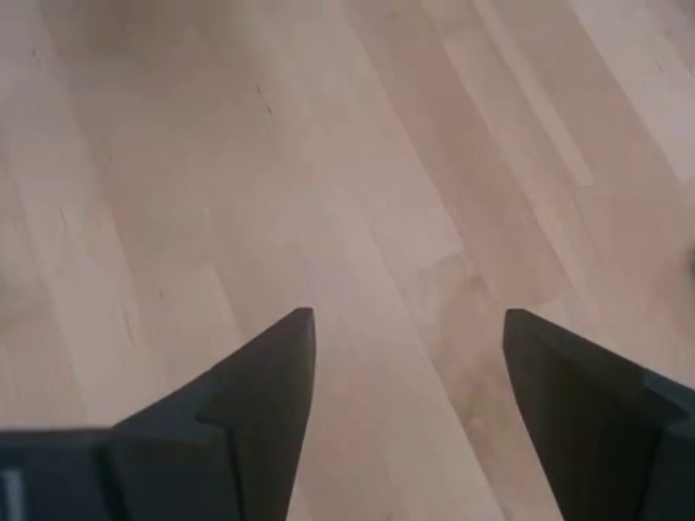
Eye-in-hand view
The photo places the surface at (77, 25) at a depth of 33 cm.
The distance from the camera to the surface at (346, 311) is 28 cm.
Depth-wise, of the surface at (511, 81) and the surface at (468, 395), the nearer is the surface at (468, 395).
